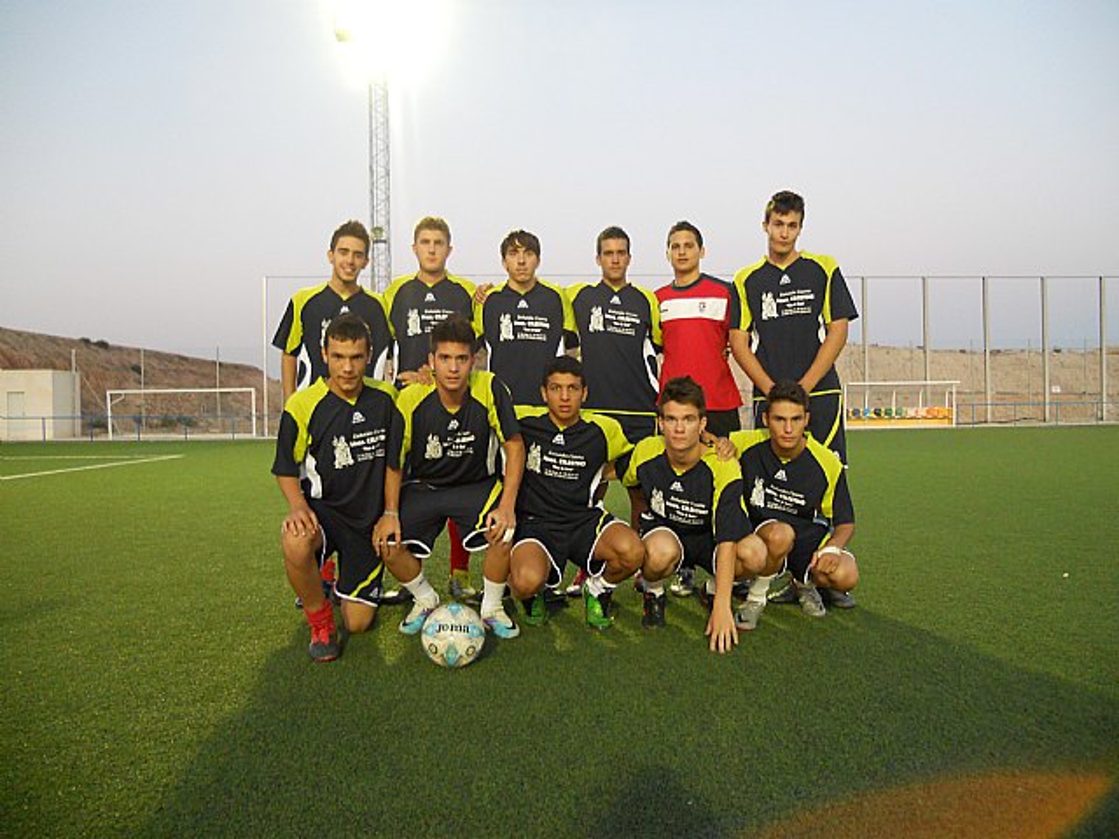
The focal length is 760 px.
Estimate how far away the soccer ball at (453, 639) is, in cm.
263.7
